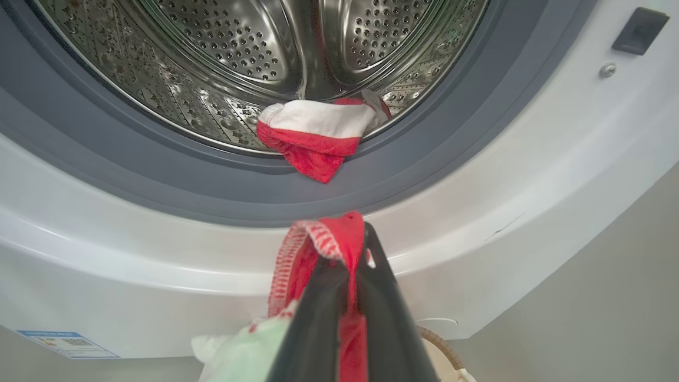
Prompt: From this vantage point, how far off is the spot at (466, 101)?
Options: 5.6 cm | 10.3 cm | 18.9 cm
Response: 18.9 cm

Prompt: Would the spot at (518, 2) be farther from the viewpoint than the spot at (602, 213)?
Options: Yes | No
Response: No

Prompt: What is the distance between the camera and the spot at (551, 221)?
Options: 102.3 cm | 22.9 cm | 48.4 cm
Response: 22.9 cm

Prompt: Is the spot at (320, 54) in front of the spot at (472, 66), as seen from the camera?
Options: Yes | No
Response: No

Prompt: what is distance of the spot at (603, 75) to the camera
Options: 8.9 cm | 28.7 cm | 16.0 cm | 5.0 cm
Response: 16.0 cm

